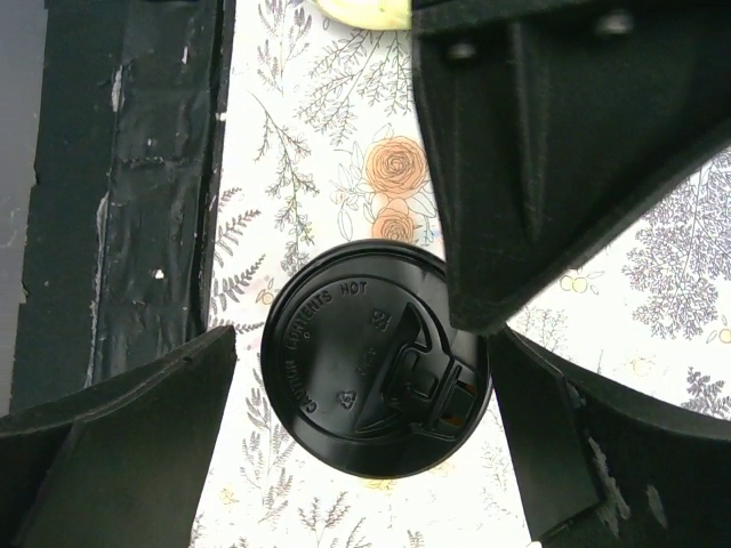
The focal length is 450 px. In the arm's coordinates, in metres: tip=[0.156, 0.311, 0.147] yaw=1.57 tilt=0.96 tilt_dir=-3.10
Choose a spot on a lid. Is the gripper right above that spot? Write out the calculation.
Lid: at (379, 388)
Where the gripper would land: (363, 335)
Offset right in the image: about 0.006 m
Offset up in the image: about -0.019 m
Image right, in the arm's axes = (cos(yaw), sin(yaw)) = (cos(1.57), sin(1.57)) = (0.001, 1.000)
Image up, in the arm's axes = (-sin(yaw), cos(yaw)) = (-1.000, 0.001)
Move = offset right * image right + offset up * image up = 0.006 * (0.001, 1.000) + (-0.019) * (-1.000, 0.001) = (0.019, 0.006) m
New position = tip + move = (0.156, 0.311) + (0.019, 0.006) = (0.175, 0.317) m
Distance to move = sqrt(0.019^2 + 0.006^2) = 0.01992 m
Lined up (within 0.02 m)? 0.01992 < 0.02, so yes
